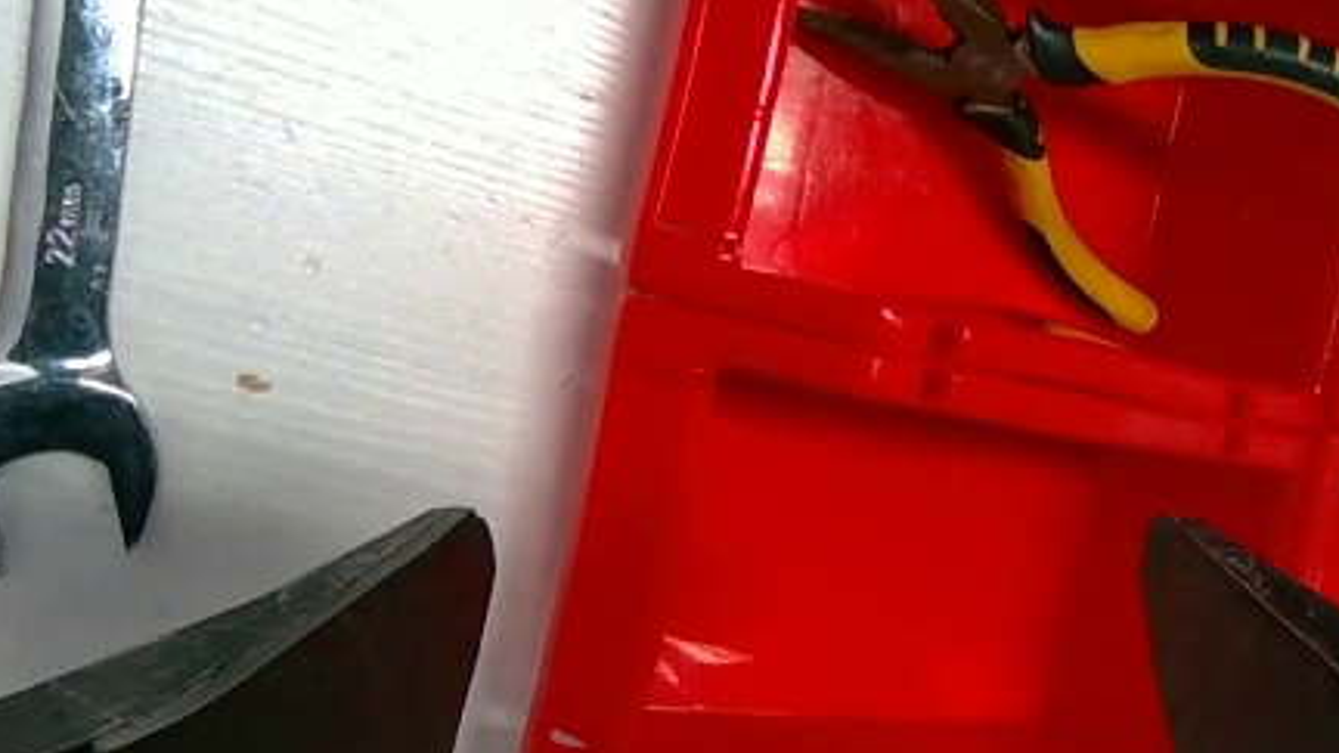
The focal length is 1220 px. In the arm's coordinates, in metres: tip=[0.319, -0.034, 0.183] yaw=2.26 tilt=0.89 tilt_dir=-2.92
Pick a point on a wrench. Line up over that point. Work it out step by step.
Wrench: pixel (48, 391)
Spot straight below the gripper: (502, 401)
Offset right in the image ≈ -0.094 m
Offset up in the image ≈ 0.007 m
Image right, in the arm's axes = (cos(yaw), sin(yaw)) = (cos(2.26), sin(2.26)) = (-0.636, 0.772)
Image up, in the arm's axes = (-sin(yaw), cos(yaw)) = (-0.772, -0.636)
Move = offset right * image right + offset up * image up = -0.094 * (-0.636, 0.772) + 0.007 * (-0.772, -0.636) = (0.054, -0.077) m
Goal = tip + move = (0.319, -0.034) + (0.054, -0.077) = (0.373, -0.111) m
Length of the move = sqrt(0.054^2 + (-0.077)^2) = 0.094 m
Lined up already (within 0.02 m)? 0.094 >= 0.02, so no
